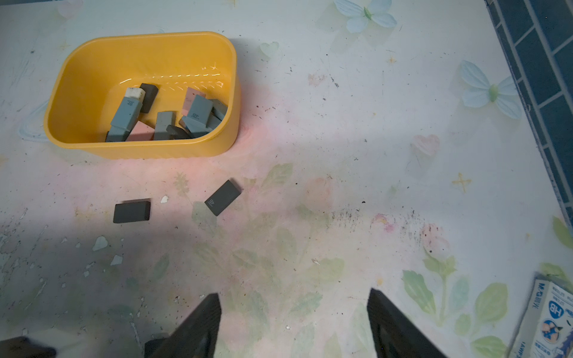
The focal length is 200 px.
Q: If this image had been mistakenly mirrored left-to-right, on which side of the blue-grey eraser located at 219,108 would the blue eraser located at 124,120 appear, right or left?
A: Right.
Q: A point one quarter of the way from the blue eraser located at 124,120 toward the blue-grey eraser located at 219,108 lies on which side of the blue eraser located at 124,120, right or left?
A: Right.
